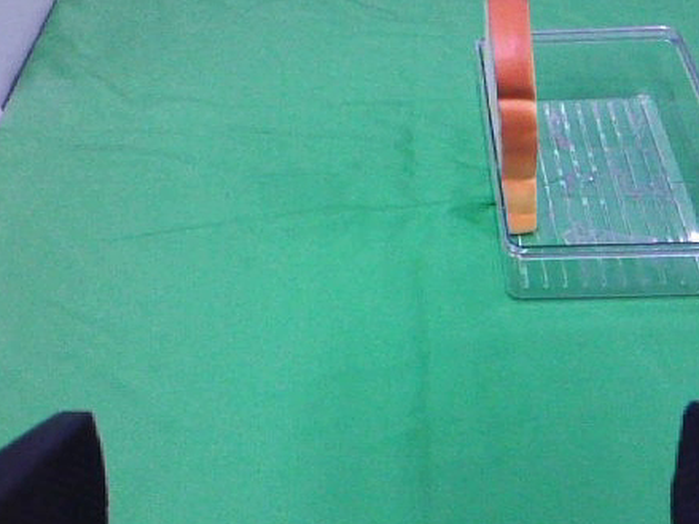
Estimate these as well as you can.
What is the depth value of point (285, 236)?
approximately 48.4 centimeters
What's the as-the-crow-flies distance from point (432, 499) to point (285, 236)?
approximately 18.7 centimeters
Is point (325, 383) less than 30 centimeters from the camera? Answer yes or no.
no
